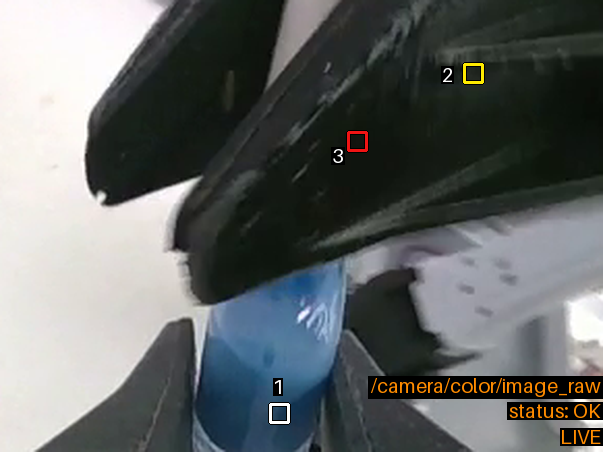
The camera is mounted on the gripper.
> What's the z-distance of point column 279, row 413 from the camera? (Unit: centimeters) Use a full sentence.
The camera's distance to point column 279, row 413 comes out to 12.7 cm.
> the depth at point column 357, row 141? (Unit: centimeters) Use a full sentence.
From where the picture was taken, point column 357, row 141 is about 9.9 cm away.
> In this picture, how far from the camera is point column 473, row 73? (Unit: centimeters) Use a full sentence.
Point column 473, row 73 is at a depth of 10.3 cm.
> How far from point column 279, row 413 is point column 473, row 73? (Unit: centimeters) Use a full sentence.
In the real scene, point column 473, row 73 and point column 279, row 413 are separated by 6.0 cm, point to point.
